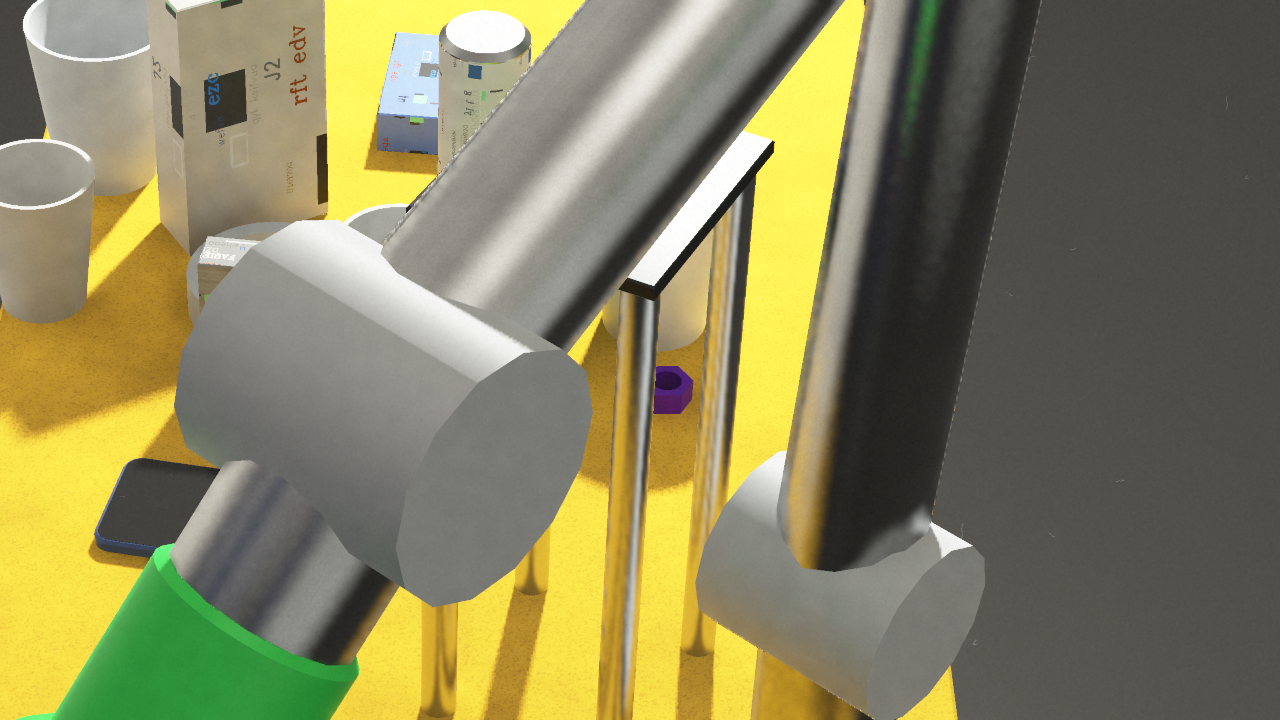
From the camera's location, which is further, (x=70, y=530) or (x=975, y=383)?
(x=975, y=383)

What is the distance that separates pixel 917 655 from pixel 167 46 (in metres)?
0.646

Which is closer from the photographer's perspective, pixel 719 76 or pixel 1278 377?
pixel 719 76

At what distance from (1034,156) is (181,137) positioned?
171.1cm

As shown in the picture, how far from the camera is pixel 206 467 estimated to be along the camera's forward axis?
5.302 ft

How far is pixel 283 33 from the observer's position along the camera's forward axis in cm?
171.9

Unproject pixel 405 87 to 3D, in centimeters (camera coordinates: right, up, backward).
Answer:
(-14.5, 16.8, -187.4)

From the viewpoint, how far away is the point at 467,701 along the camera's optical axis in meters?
1.501

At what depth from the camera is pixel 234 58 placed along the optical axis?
5.608 feet

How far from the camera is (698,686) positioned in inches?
59.72

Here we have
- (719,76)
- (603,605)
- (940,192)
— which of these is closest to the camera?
(719,76)

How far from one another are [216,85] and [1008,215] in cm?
161.4

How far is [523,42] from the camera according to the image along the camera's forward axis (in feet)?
5.665

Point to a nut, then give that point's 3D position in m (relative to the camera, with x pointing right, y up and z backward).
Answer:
(671, 390), at (0.017, -0.017, -1.678)

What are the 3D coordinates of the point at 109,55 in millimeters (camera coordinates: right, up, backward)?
(-320, 184, -1831)

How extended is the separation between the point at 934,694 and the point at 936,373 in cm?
36.4

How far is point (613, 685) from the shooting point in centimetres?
142.0

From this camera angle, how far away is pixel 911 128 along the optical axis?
44.55 inches
